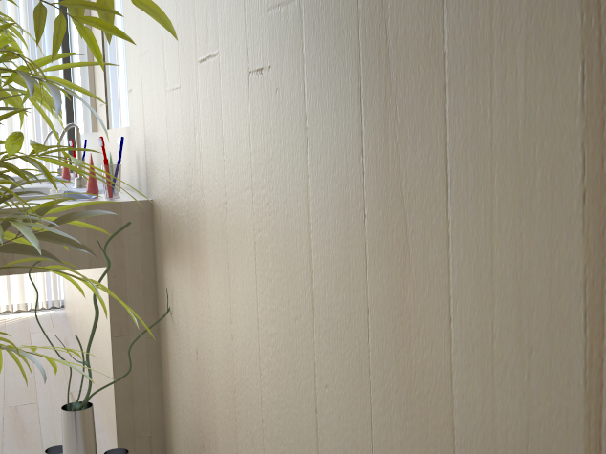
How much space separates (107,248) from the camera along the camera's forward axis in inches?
89.6

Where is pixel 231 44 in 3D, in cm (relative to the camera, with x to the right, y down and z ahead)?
(-12, -30, 140)

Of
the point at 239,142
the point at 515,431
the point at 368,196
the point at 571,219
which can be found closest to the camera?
the point at 571,219

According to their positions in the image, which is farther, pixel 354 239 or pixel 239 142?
pixel 239 142

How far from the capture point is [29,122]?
14.9ft

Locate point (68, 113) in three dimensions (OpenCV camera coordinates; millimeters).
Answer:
(-1316, -638, 4687)

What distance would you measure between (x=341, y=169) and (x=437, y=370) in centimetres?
28

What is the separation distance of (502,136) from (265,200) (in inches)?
25.8

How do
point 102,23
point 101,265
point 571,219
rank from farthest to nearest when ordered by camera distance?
1. point 101,265
2. point 102,23
3. point 571,219

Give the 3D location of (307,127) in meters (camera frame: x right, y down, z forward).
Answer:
(0.01, -0.13, 1.08)

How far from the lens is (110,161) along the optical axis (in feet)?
8.36

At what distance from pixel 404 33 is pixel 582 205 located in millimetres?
297

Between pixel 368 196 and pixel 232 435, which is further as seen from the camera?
pixel 232 435

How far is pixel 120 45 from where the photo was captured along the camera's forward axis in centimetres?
273

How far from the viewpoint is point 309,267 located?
43.7 inches

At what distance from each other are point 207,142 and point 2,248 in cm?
57

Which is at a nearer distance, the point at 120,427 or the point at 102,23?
the point at 102,23

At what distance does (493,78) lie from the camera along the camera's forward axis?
66 centimetres

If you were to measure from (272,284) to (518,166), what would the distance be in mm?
677

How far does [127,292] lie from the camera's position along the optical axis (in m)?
2.30

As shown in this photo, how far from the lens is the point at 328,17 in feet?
3.23

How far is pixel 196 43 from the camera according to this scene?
5.42ft

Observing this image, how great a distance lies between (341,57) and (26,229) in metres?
0.43
